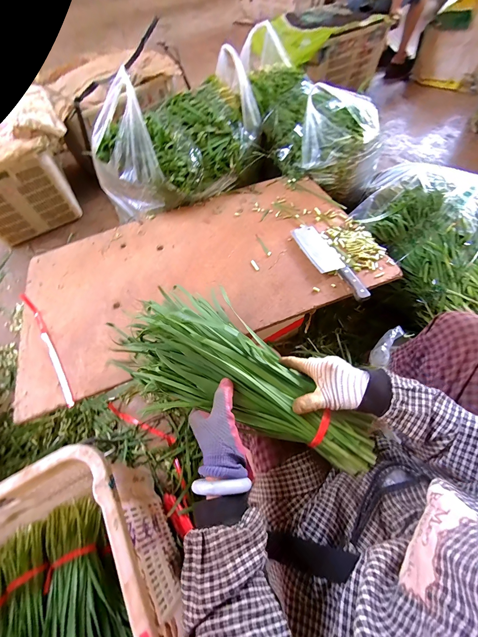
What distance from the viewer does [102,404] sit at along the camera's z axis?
0.872 metres

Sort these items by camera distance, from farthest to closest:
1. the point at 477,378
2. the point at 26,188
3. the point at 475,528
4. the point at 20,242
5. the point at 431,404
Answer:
the point at 20,242
the point at 26,188
the point at 477,378
the point at 431,404
the point at 475,528

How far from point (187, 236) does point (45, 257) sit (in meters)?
0.433

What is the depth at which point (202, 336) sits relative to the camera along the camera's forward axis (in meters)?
0.396

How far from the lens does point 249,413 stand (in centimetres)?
38.0

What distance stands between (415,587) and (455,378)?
354 millimetres

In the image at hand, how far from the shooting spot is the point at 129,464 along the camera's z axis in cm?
79.5

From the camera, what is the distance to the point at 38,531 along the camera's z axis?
0.602 metres

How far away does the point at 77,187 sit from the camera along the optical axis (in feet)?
5.086

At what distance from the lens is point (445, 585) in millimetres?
198

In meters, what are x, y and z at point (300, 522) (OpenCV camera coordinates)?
(0.086, 0.287, 0.371)

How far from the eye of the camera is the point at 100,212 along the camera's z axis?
150.1cm

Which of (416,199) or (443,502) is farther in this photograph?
(416,199)

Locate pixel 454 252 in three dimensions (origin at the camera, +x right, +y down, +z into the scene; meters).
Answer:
(0.627, -0.192, 0.770)

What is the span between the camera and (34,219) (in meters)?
1.307

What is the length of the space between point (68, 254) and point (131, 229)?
19.6cm

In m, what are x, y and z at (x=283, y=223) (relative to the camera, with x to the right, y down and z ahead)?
(0.127, -0.274, 0.763)

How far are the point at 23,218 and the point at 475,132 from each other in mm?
2688

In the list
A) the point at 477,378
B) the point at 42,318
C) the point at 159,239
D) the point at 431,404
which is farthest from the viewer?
the point at 159,239

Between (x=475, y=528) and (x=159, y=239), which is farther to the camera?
(x=159, y=239)

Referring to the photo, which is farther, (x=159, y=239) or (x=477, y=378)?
(x=159, y=239)

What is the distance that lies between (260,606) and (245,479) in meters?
0.110

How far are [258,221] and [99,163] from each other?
50.8 centimetres
